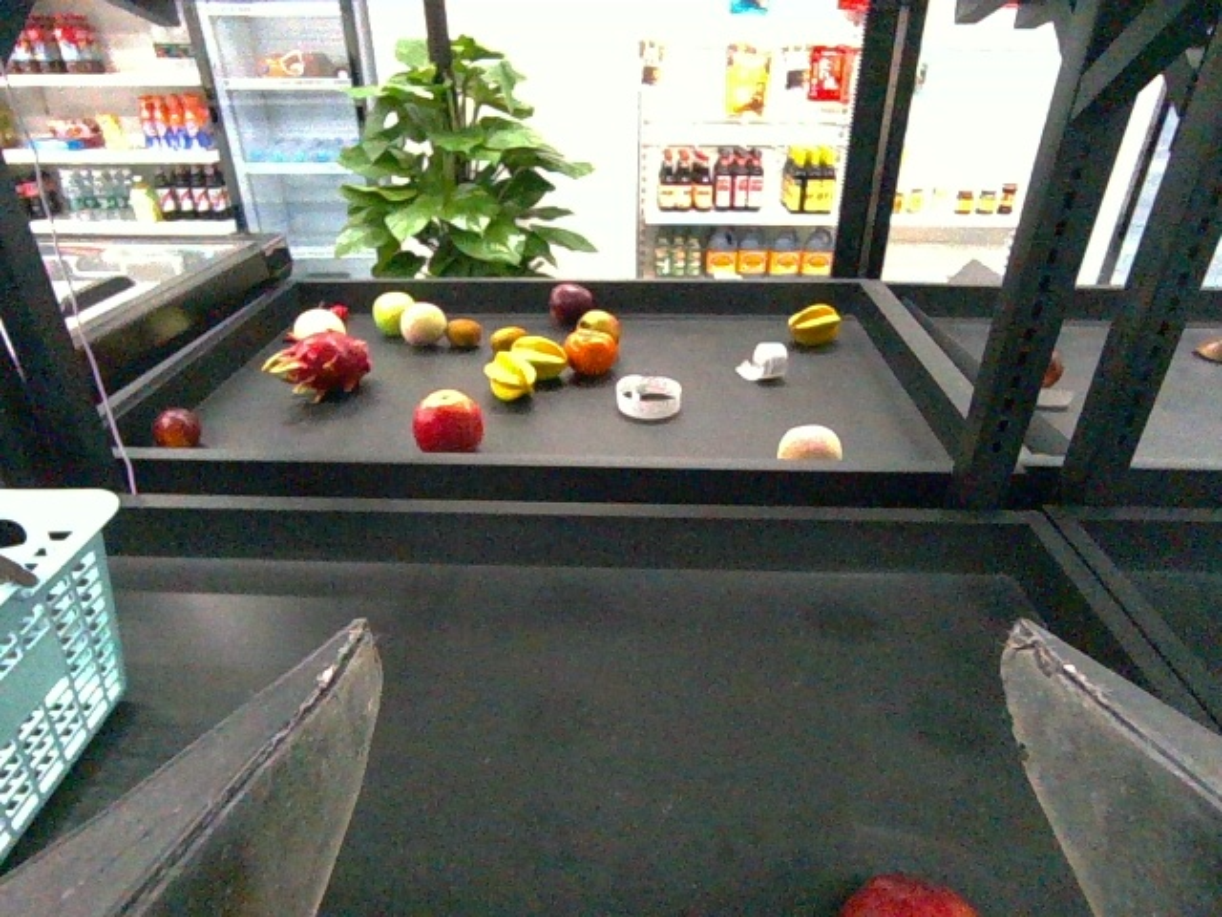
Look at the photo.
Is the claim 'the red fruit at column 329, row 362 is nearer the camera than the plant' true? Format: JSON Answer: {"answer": "yes"}
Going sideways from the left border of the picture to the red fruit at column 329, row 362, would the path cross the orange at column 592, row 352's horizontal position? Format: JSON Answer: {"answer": "no"}
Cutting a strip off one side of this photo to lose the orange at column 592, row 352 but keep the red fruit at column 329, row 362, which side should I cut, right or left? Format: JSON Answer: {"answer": "right"}
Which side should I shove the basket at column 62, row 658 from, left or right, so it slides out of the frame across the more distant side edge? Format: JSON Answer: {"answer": "left"}
